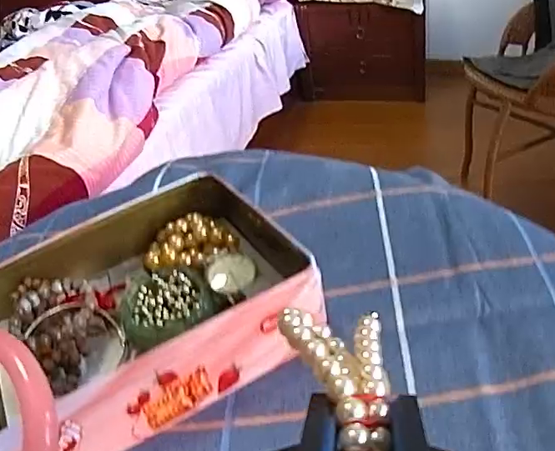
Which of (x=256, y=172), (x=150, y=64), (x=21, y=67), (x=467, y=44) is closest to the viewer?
(x=256, y=172)

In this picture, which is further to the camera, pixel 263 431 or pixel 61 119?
pixel 61 119

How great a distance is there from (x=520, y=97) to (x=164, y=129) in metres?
0.79

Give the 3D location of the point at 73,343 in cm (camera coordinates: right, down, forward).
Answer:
(-12.1, 6.5, 27.9)

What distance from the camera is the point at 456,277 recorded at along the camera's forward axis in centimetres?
29.5

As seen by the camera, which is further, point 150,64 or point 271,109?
point 271,109

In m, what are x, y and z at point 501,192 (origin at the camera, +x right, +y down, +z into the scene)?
(0.684, -0.114, 1.474)

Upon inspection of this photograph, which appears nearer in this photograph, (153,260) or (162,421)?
(162,421)

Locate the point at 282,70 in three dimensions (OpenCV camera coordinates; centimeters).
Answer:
(0.7, -58.0, 185.6)

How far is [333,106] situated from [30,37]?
4.213 ft

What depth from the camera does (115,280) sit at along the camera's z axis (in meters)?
0.35

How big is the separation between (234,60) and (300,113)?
2.343 feet

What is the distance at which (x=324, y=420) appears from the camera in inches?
4.02

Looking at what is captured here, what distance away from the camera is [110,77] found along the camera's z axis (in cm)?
96.1

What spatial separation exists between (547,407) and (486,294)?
0.273 feet

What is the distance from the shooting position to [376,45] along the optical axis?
6.671 feet

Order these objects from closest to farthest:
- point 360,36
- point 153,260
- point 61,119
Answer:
point 153,260, point 61,119, point 360,36

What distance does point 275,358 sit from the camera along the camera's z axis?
26.6cm

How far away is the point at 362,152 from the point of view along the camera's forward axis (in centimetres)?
180.6

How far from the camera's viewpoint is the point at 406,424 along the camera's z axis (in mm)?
100

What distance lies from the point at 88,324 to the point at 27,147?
0.66m

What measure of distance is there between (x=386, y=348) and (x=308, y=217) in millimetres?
134

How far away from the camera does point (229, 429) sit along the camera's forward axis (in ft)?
0.78
